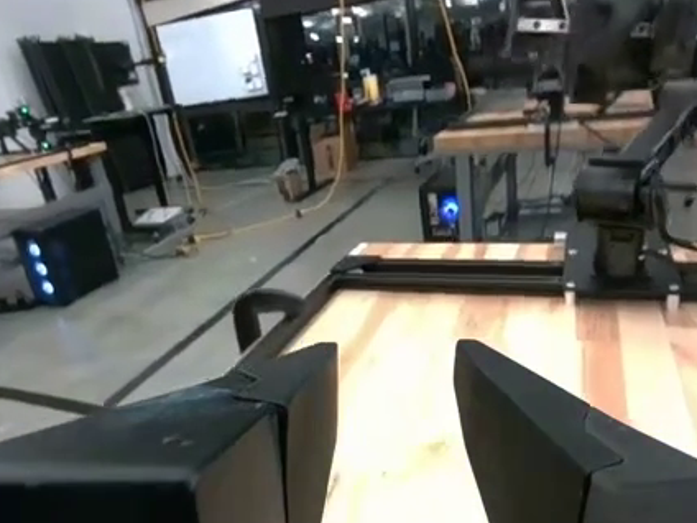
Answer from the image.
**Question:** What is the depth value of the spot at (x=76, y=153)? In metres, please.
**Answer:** 3.51 metres.

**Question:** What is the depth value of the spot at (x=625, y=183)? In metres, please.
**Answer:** 0.58 metres.

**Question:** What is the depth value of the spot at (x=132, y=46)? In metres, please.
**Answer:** 4.95 metres.

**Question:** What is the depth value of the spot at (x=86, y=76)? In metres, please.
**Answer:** 4.43 metres.

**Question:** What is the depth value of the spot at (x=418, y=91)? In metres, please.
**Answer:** 4.36 metres.

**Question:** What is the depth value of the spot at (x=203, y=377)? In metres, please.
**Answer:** 2.24 metres.

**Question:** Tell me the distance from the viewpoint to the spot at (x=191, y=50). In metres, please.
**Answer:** 5.12 metres.

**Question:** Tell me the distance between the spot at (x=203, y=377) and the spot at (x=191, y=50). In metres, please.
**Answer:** 3.93 metres.

